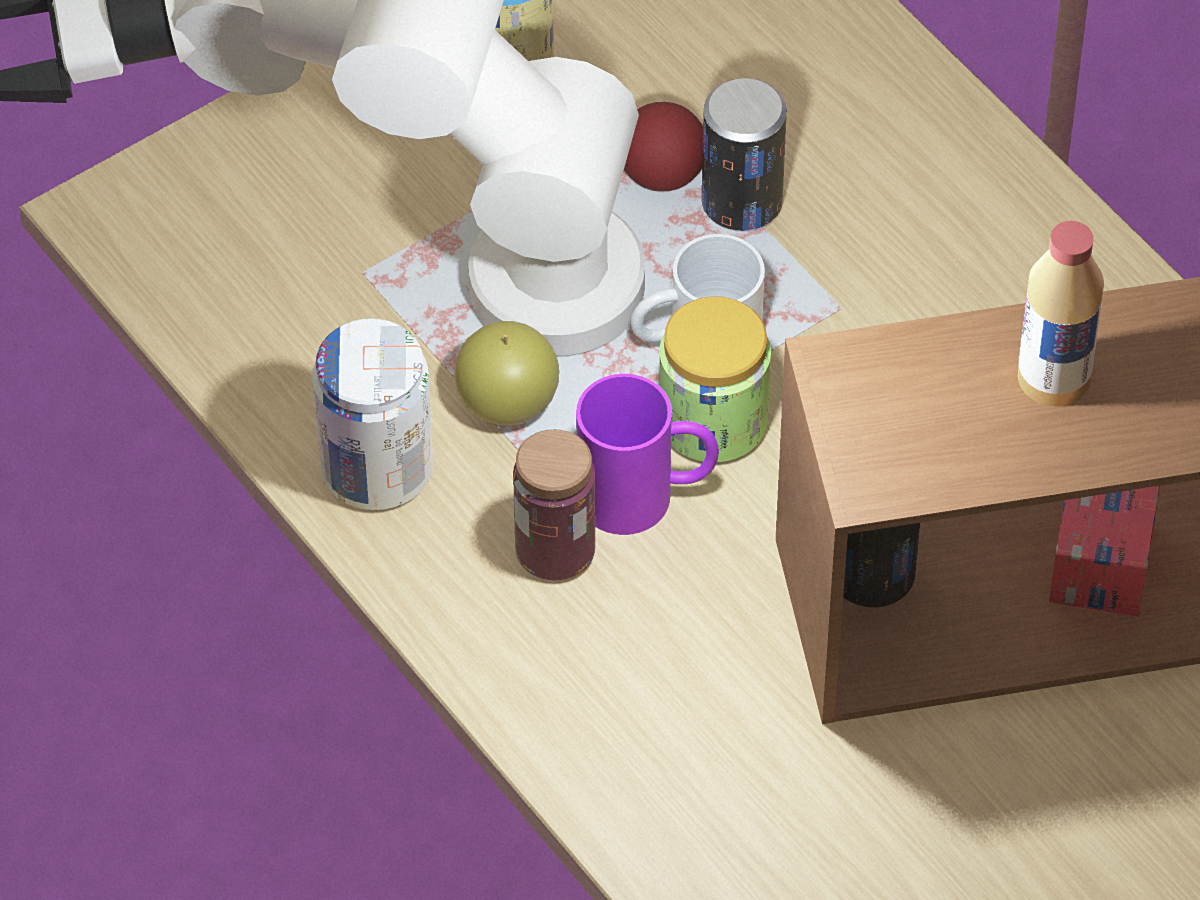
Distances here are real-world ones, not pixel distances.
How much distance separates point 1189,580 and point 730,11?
67.8 centimetres

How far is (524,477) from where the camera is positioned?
11.467 ft

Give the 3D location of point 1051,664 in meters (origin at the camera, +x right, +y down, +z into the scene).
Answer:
(0.342, 0.162, 3.531)

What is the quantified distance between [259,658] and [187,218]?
0.810 m

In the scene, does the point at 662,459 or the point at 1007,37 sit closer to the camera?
the point at 662,459

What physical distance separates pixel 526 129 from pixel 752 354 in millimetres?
244

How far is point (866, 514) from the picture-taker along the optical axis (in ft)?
10.859

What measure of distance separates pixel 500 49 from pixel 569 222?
0.147 meters

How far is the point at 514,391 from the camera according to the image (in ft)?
11.873

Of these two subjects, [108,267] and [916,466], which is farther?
[108,267]

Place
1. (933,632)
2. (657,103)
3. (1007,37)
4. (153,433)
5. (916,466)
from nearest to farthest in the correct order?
(916,466)
(933,632)
(657,103)
(153,433)
(1007,37)

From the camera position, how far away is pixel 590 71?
11.835 feet

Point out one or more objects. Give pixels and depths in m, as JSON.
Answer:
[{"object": "can", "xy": [743, 154], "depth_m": 3.702}]

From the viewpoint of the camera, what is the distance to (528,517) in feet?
11.565

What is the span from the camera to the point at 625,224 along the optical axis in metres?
3.748

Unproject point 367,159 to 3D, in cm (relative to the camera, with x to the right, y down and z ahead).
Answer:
(-19.1, -23.9, 383.4)

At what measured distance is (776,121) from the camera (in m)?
3.696

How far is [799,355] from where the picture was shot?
11.128 feet
